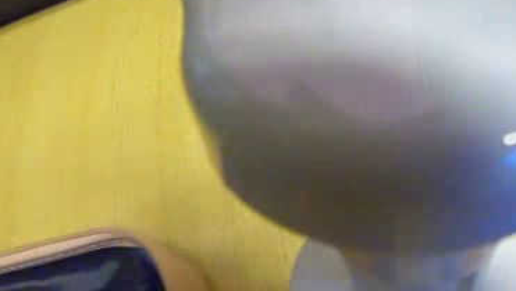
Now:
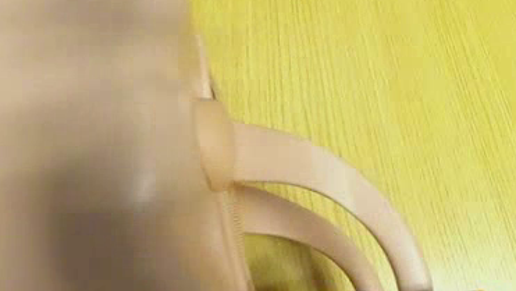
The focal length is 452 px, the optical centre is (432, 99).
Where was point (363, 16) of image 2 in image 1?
hidden
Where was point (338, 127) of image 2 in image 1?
hidden
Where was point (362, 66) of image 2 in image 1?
hidden
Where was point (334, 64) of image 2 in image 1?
hidden
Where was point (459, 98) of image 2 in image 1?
hidden
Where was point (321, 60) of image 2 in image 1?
hidden
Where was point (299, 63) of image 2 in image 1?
hidden
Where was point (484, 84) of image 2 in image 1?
hidden
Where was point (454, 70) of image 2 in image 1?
hidden
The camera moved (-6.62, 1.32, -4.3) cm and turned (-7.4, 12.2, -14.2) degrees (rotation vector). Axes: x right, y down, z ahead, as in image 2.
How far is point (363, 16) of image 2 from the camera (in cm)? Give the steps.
Same point in image 1: hidden, so can't triangulate
Estimated depth ~ 37.4 cm
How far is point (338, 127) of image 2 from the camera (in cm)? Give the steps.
Same point in image 1: hidden, so can't triangulate
Estimated depth ~ 31.7 cm
